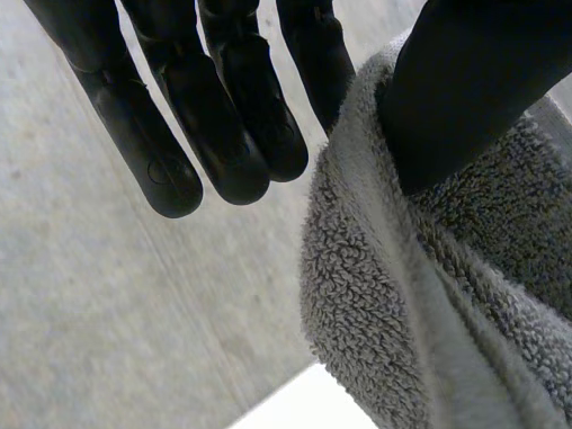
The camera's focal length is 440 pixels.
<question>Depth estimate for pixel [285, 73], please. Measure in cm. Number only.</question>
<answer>84.0</answer>
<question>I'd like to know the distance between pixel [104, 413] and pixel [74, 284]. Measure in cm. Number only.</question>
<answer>19.0</answer>
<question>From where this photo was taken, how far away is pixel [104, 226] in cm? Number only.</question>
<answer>67.1</answer>
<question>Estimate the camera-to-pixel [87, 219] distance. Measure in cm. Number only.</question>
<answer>66.3</answer>
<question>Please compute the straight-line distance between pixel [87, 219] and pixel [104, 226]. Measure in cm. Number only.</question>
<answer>2.6</answer>
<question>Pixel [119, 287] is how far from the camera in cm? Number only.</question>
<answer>66.9</answer>
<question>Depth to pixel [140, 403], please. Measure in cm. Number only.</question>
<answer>65.7</answer>
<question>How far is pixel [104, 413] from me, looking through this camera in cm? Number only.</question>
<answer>63.6</answer>
